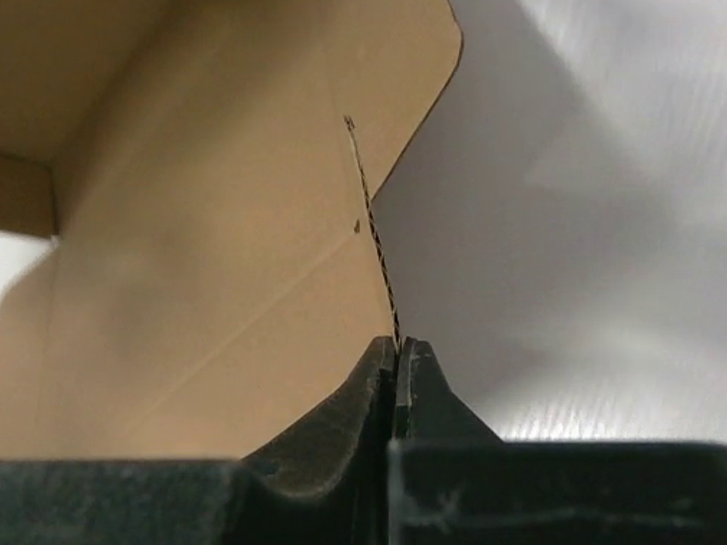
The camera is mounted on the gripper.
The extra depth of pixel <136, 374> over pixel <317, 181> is 0.074 m.
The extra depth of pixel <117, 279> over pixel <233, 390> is 0.090 m.
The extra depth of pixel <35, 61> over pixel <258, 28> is 0.066 m.
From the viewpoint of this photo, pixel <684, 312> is 0.174 m away.
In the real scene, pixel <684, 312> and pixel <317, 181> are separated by 0.135 m, point to point.
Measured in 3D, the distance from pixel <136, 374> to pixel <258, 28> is 0.172 m.
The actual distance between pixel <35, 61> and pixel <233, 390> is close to 0.227 m.
